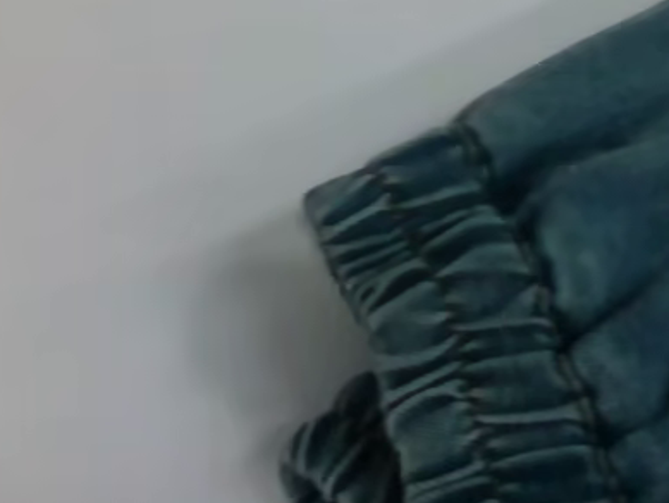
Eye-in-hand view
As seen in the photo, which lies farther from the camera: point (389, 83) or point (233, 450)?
Point (389, 83).

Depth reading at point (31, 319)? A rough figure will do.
262 millimeters.

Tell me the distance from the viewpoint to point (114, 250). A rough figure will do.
271 millimeters.

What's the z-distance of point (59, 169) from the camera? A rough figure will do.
283 millimeters.

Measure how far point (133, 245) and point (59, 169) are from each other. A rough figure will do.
33 millimeters.

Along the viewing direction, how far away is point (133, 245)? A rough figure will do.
272 millimeters.

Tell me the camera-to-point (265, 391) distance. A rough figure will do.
252 millimeters.

